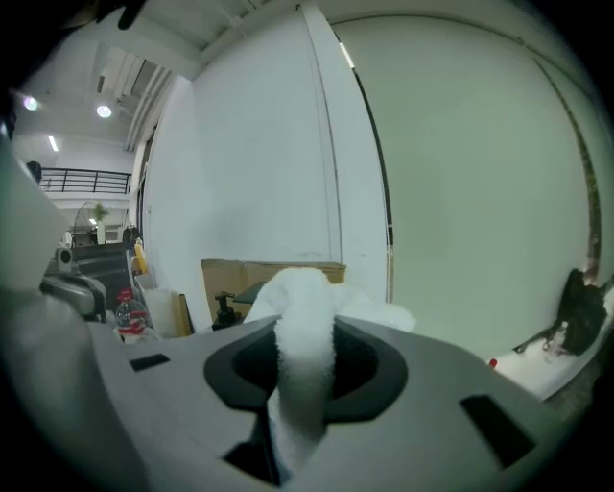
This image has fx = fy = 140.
quick check: the spot at pixel <341, 332> or the spot at pixel <399, 187> closer to cam? Measured from the camera, the closer of the spot at pixel <341, 332> and the spot at pixel <399, 187> is the spot at pixel <341, 332>.
Could you estimate how far the spot at pixel <195, 267> is from the camera, in mm? From the look of it, the spot at pixel <195, 267> is 608 millimeters from the camera.
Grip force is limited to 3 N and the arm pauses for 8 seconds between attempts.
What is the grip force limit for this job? The grip force limit is 3 N.
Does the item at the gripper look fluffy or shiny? Fluffy
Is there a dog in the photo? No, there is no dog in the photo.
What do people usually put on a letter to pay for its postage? A stamp
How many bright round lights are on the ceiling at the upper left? Two
How far is the spot at pixel <195, 267> away from the spot at pixel <341, 332>, in mm? From the spot at pixel <195, 267> to the spot at pixel <341, 332> it is 780 millimeters.
For this image, is the towel seen at <305, 328> less than 40 millimeters away from the camera? Nope.
